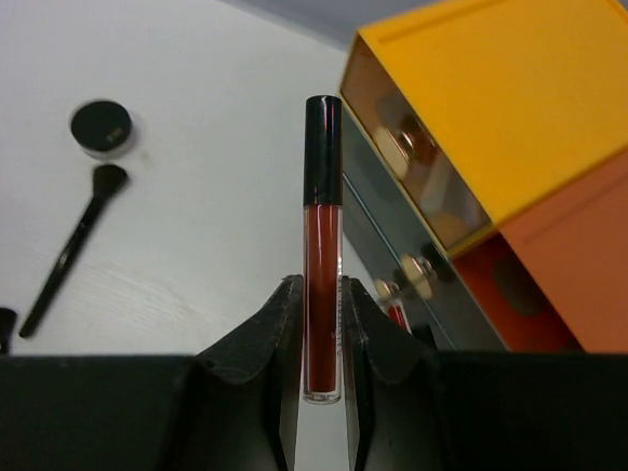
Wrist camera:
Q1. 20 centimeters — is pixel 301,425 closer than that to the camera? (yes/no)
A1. No

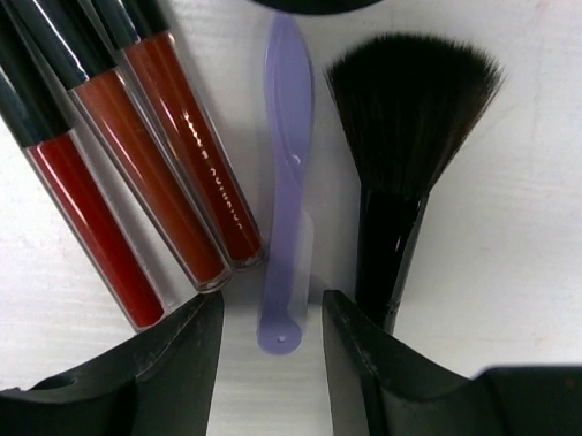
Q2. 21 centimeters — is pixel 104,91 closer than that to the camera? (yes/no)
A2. Yes

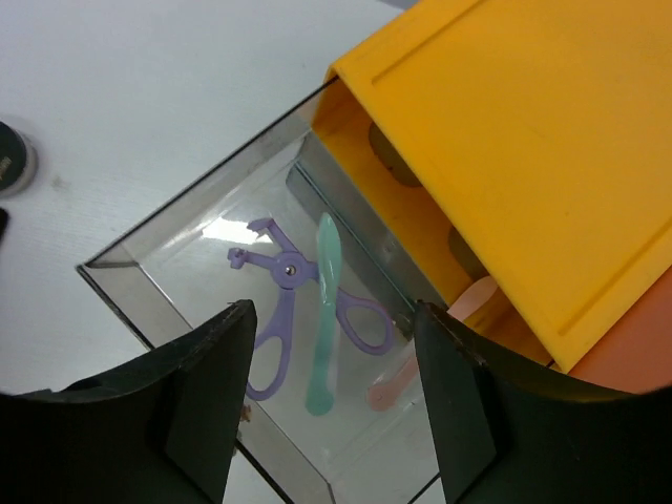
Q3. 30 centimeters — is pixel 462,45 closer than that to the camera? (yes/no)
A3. Yes

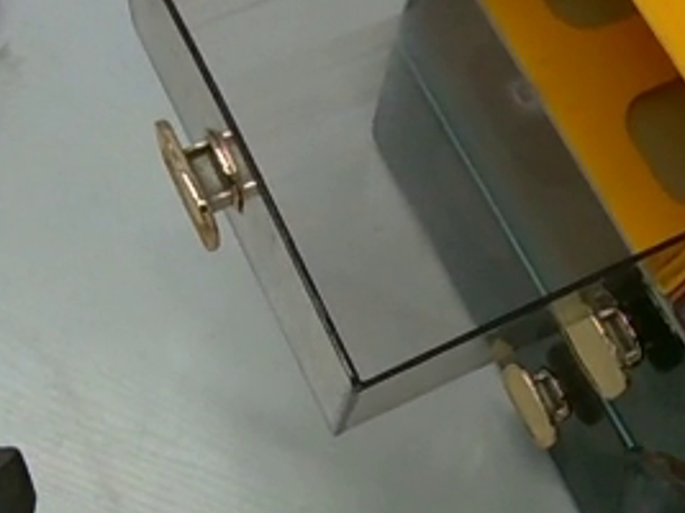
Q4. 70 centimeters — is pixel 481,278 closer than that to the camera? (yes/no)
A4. Yes

